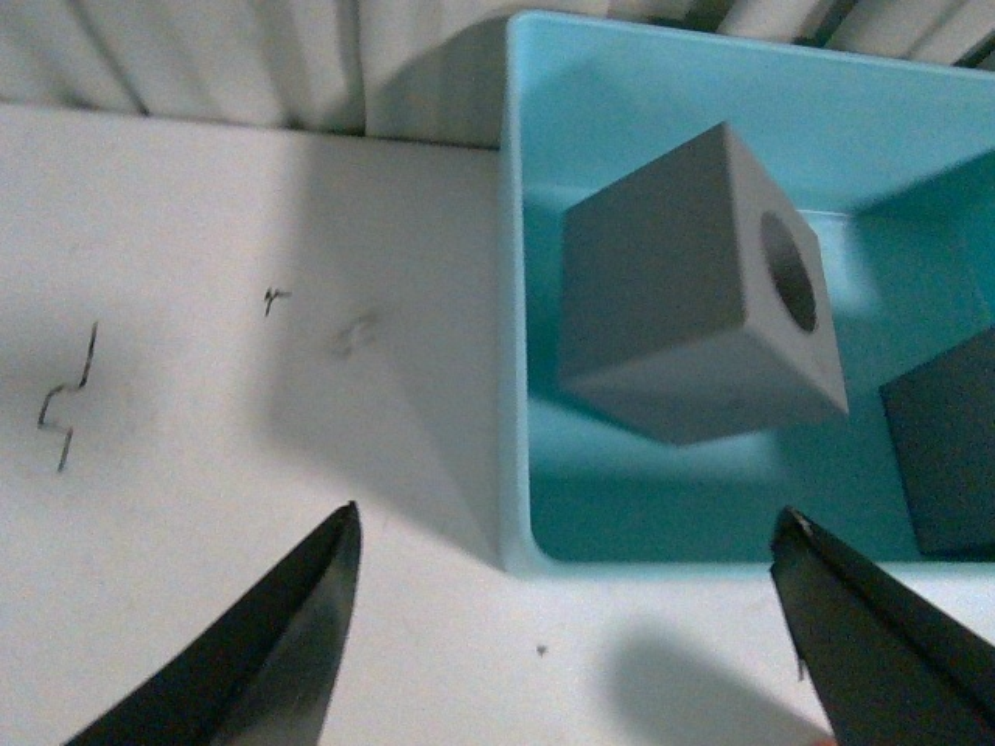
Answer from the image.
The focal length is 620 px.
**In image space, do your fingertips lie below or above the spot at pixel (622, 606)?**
Above

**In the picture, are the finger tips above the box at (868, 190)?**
No

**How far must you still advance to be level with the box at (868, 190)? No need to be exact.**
304 millimeters

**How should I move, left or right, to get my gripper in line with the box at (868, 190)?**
Right

